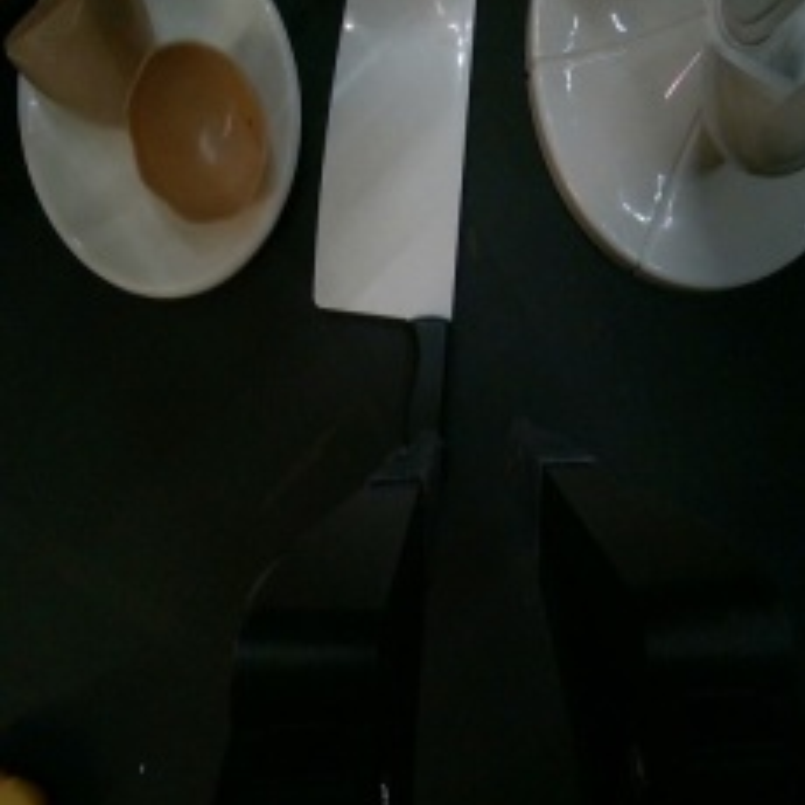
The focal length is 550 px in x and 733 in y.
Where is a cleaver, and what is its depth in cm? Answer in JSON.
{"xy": [397, 131], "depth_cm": 20.7}
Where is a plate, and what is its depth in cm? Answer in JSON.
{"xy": [85, 180], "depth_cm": 19.7}
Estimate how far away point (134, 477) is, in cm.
21.2
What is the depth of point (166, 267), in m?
0.198
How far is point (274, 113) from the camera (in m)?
0.197
